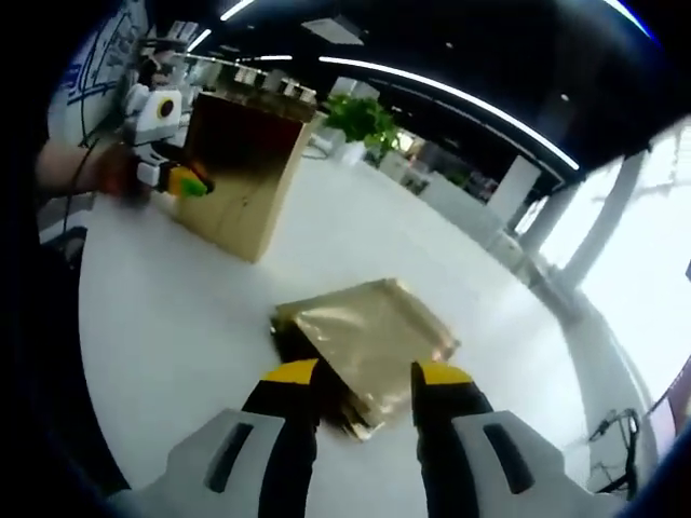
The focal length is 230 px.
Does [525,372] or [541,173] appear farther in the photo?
[541,173]

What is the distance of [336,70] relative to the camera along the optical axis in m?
4.264

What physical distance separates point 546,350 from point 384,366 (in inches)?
23.20

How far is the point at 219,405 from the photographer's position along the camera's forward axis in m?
0.106

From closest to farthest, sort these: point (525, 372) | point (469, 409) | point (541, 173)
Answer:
point (469, 409) → point (525, 372) → point (541, 173)

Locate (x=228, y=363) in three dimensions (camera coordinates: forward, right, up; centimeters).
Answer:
(13.4, -9.9, -7.6)

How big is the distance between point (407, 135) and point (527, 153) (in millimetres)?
2943

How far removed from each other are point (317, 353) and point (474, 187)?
5.702 meters

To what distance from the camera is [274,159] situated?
0.171 metres

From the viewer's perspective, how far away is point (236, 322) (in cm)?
16.6

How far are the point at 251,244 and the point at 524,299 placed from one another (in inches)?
34.48

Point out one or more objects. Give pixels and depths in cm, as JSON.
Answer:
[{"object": "potted plant", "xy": [362, 119], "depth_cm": 77.8}]

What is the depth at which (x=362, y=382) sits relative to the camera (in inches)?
5.36

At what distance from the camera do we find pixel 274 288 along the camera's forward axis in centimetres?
21.9

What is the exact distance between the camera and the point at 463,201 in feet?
3.611

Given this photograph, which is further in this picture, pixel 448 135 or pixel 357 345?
pixel 448 135

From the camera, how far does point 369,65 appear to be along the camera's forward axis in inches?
136.36

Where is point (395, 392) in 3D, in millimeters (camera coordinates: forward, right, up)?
(141, 23, -93)
